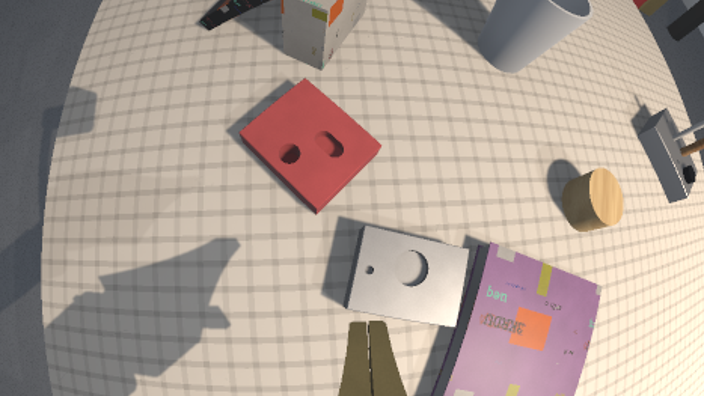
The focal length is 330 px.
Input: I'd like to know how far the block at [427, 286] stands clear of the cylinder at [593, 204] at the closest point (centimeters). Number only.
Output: 11.6
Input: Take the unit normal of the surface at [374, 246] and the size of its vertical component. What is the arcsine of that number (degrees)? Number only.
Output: 90
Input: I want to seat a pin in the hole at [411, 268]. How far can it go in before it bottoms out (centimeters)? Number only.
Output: 0.5
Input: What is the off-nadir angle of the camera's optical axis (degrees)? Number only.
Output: 16
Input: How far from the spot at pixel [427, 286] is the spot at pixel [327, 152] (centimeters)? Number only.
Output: 10.8
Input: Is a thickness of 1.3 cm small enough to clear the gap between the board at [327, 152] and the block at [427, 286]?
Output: yes
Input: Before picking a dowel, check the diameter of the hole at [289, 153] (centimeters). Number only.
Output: 1.4
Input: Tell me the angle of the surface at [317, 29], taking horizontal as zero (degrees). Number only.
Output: 89
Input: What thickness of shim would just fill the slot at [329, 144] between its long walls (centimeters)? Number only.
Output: 1.2
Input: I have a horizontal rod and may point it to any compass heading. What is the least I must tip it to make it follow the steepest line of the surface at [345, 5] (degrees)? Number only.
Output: 90
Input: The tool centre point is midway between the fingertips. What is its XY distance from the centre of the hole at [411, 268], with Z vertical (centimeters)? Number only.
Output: 4.7
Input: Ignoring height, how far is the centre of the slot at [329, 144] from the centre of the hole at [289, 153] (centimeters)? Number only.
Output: 2.6
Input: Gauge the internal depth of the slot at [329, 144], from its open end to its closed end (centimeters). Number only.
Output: 0.8
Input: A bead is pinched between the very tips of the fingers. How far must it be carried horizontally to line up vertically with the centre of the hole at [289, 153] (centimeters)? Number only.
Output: 10.0
